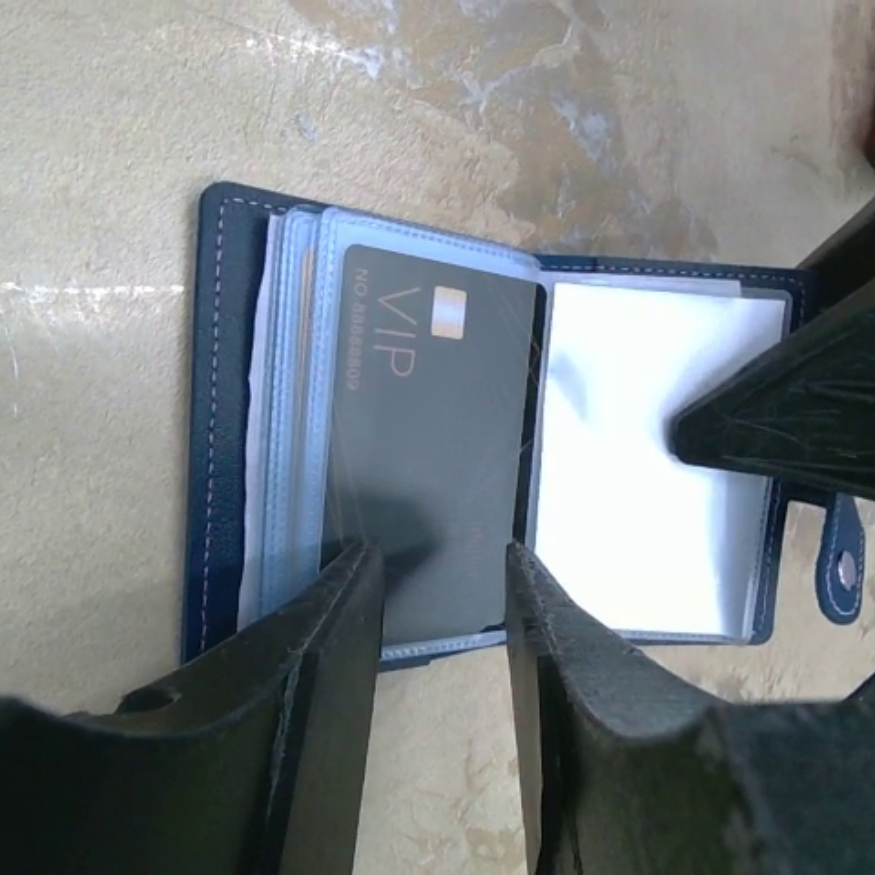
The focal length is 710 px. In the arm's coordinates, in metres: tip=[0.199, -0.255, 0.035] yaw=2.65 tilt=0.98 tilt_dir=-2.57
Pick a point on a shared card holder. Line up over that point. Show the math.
Shared card holder: pixel (398, 336)
Where the gripper would land: (408, 551)
Offset right in the picture ≈ -0.005 m
Offset up in the picture ≈ 0.046 m
Picture right, in the arm's axes = (cos(yaw), sin(yaw)) = (cos(2.65), sin(2.65)) = (-0.882, 0.472)
Picture up, in the arm's axes = (-sin(yaw), cos(yaw)) = (-0.472, -0.882)
Move = offset right × picture right + offset up × picture up = -0.005 × (-0.882, 0.472) + 0.046 × (-0.472, -0.882) = (-0.017, -0.043) m
Goal = tip + move = (0.199, -0.255) + (-0.017, -0.043) = (0.182, -0.298) m
Length of the move = √((-0.017)² + (-0.043)²) = 0.046 m
Lined up already (within 0.02 m)? 0.046 ≥ 0.02, so no
